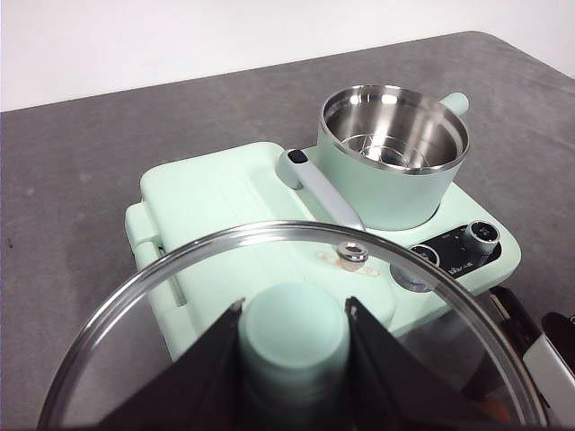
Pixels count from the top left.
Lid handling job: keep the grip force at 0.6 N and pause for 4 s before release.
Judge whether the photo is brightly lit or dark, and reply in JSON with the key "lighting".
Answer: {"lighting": "bright"}
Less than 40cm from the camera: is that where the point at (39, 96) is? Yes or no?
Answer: no
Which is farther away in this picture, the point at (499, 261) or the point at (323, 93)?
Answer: the point at (323, 93)
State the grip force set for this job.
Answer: 0.6 N
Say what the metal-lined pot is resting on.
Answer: the mint green appliance
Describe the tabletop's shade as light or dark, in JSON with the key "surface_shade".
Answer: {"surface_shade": "dark"}
